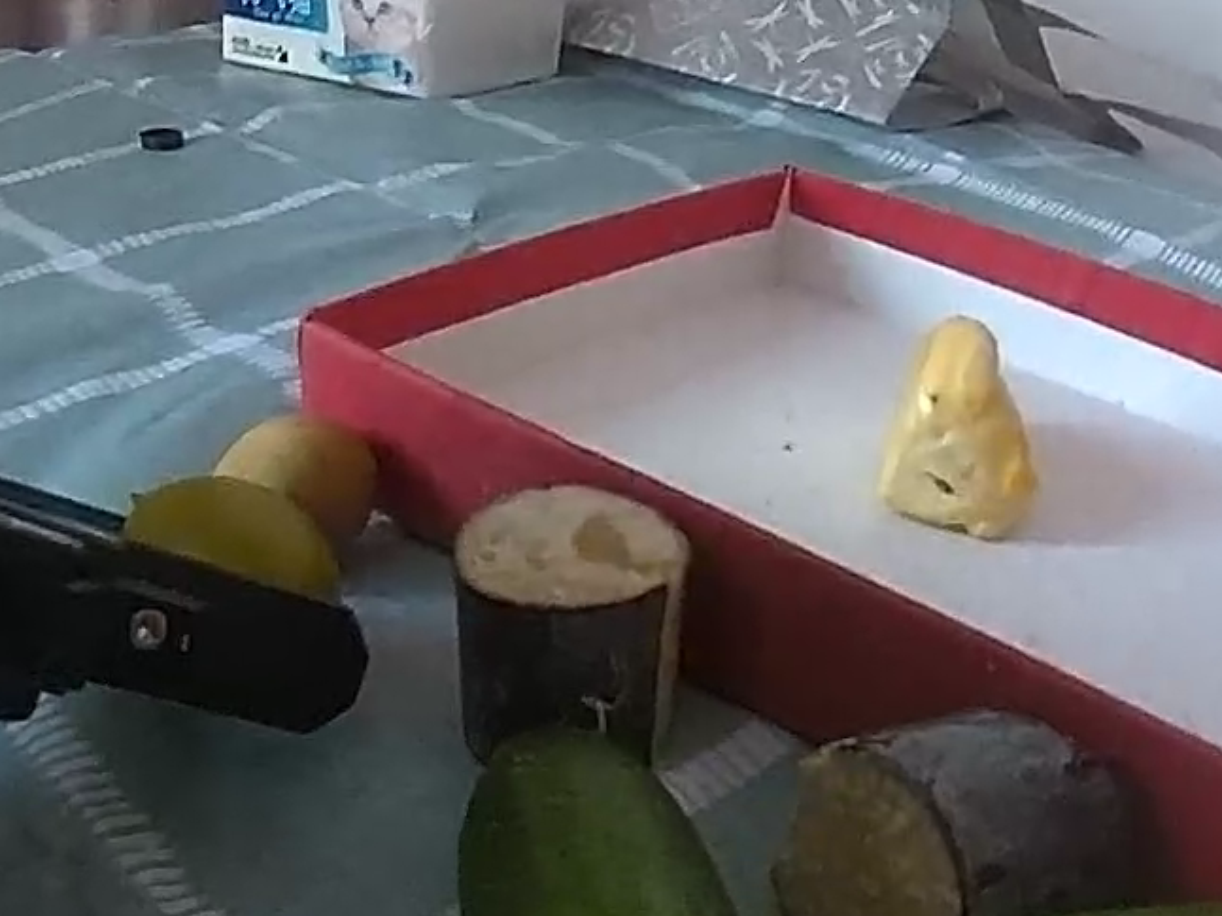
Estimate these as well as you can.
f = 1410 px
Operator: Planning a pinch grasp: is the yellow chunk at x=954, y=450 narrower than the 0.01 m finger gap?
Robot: Nope
